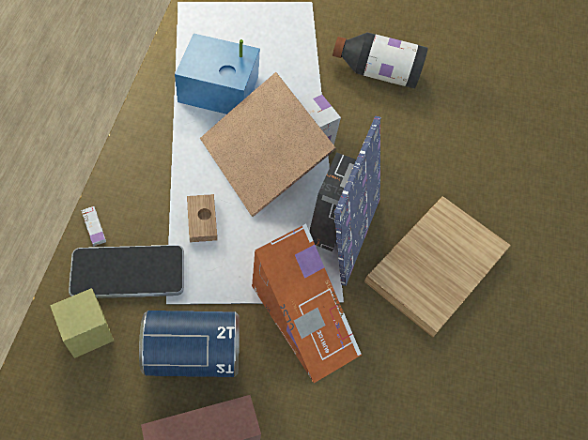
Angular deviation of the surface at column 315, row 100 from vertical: 90°
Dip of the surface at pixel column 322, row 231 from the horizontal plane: 90°
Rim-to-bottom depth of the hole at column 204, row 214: 0.9 cm
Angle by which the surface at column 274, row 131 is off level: 31°
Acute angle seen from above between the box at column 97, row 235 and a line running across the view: 66°
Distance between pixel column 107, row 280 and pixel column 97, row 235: 6.7 cm
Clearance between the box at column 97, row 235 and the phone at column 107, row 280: 0.5 cm
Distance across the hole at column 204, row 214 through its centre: 1.8 cm
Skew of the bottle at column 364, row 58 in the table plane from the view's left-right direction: 16°
